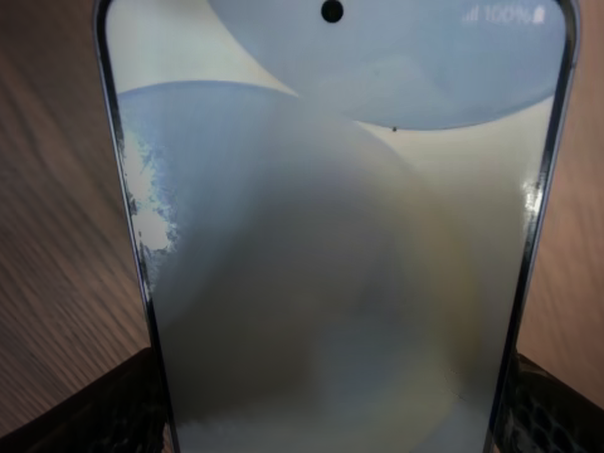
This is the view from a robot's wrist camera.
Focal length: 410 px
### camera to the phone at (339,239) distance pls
About 7.4 cm.

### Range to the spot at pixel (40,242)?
Somewhere near 16.7 cm.

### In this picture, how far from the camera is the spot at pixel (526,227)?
6.8 cm.

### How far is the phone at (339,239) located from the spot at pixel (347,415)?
Just about 4.0 cm.

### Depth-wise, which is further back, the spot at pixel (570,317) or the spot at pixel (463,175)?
I think the spot at pixel (570,317).

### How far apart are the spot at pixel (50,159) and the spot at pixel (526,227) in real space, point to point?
roughly 15.7 cm

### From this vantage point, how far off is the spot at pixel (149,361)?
That's 8.8 cm.

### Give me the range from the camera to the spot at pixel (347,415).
About 8.7 cm from the camera.

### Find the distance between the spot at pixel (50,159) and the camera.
Somewhere near 15.4 cm.

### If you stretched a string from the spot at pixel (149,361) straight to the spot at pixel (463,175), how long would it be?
roughly 7.3 cm

